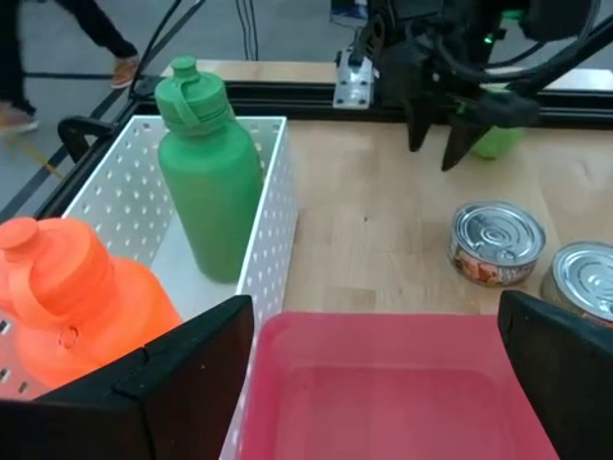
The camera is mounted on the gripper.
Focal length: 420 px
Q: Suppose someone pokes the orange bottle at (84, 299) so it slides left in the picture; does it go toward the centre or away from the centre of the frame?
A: away from the centre
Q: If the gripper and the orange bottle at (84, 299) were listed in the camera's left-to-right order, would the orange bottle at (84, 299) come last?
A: no
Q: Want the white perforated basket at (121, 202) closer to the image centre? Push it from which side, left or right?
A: left
